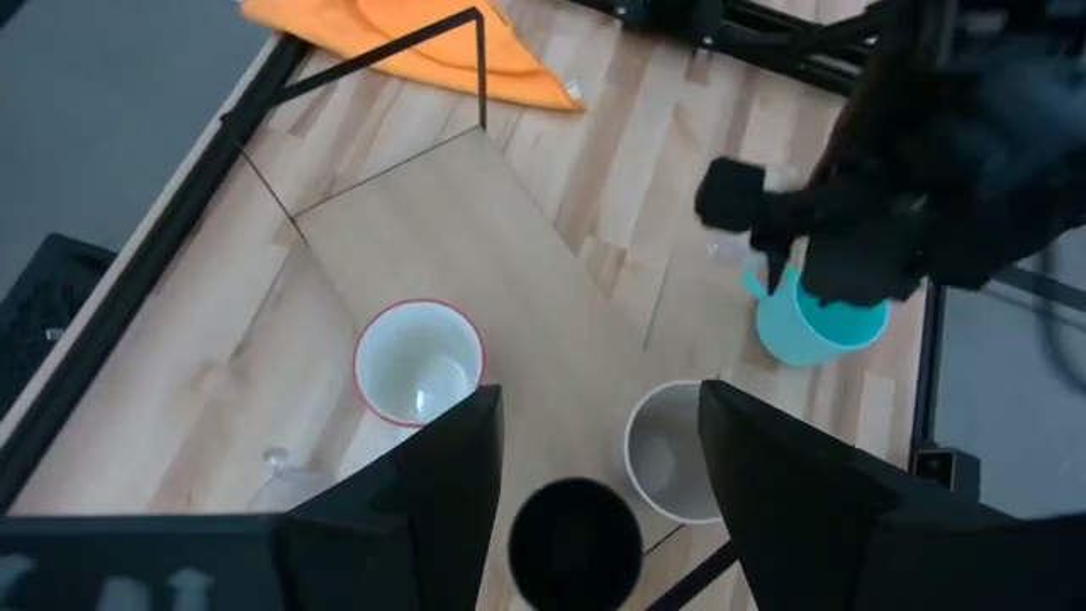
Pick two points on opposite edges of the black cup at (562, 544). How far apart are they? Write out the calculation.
Real size ≈ 7.4 cm
Opposite edges: (509, 544), (640, 544)
Size in the image = 640 - 509 = 131 px
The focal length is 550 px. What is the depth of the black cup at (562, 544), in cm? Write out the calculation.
Depth = focal length · real size / size in the image = 550 · 7.4 / 131 = 31.1 cm
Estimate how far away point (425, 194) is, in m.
0.512
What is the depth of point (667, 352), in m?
0.532
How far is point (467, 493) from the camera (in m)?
0.077
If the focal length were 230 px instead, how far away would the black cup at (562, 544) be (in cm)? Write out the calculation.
Depth = focal length · real size / size in the image = 230 · 7.4 / 131 = 13.0 cm
